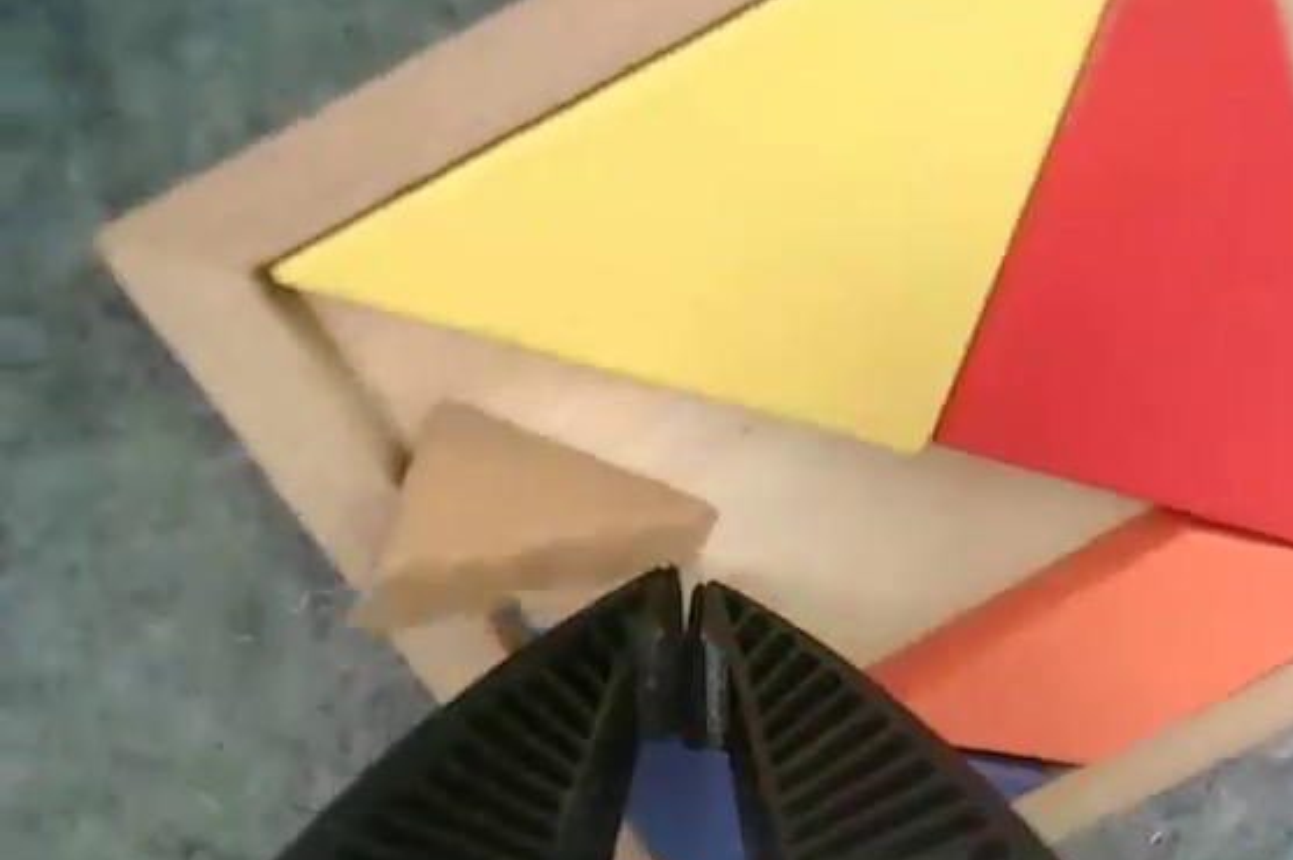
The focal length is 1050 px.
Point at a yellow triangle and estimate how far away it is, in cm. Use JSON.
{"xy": [768, 221], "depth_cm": 11.2}
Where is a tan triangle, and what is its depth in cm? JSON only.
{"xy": [508, 512], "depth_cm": 12.0}
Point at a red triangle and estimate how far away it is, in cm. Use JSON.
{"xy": [1166, 354], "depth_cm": 12.8}
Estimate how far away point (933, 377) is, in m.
0.12
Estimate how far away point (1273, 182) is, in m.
0.12
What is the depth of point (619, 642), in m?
0.11
